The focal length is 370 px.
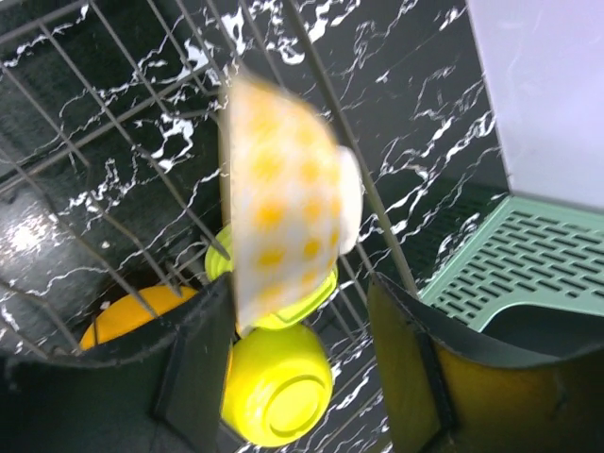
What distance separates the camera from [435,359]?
7.3 cm

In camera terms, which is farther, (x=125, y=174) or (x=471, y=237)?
(x=471, y=237)

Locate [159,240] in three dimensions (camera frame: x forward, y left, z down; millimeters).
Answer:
(287, 113, 8)

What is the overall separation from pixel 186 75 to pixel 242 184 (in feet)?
0.659

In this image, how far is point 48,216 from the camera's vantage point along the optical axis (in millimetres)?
246

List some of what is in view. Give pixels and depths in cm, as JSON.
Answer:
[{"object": "blurred cream-white bowl", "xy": [289, 189], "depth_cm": 10.9}, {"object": "mint-green basket", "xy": [528, 255], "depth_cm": 42.8}]

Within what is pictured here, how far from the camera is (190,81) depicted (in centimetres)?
26.7

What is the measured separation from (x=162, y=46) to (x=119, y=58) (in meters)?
0.030

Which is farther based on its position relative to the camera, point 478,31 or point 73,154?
point 478,31

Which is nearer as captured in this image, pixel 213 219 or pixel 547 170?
pixel 213 219

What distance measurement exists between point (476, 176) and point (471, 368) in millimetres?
452

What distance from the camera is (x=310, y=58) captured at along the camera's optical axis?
308 mm

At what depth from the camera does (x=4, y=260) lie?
24.0 centimetres

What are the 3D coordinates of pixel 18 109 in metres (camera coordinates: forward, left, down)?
(0.223, 0.175, -0.074)

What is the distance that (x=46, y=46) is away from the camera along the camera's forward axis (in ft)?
0.727

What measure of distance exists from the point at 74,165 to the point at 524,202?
502 mm

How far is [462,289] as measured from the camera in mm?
443

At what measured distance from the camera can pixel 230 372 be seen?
0.306 m
